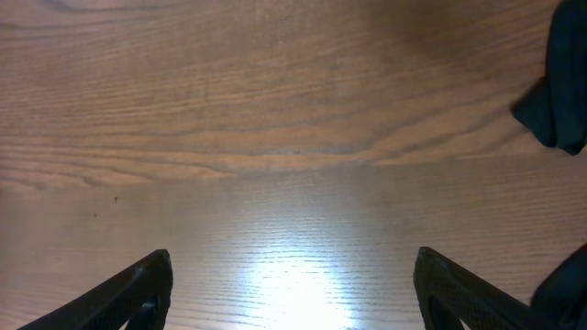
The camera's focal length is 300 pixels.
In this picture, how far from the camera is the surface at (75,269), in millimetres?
378 mm
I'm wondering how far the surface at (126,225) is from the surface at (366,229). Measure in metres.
0.281 m
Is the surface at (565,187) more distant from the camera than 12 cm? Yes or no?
yes
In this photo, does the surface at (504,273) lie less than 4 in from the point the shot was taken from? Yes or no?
no
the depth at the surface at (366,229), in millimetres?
288 mm
